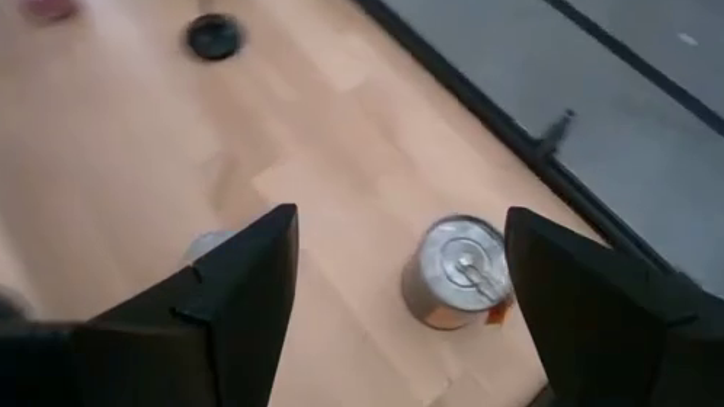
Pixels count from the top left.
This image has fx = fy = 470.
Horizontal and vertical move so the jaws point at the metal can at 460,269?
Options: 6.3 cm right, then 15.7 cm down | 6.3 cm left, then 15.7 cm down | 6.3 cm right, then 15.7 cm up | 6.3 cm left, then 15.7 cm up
6.3 cm right, then 15.7 cm down
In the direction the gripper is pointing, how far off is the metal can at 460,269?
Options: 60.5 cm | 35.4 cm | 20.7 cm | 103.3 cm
20.7 cm
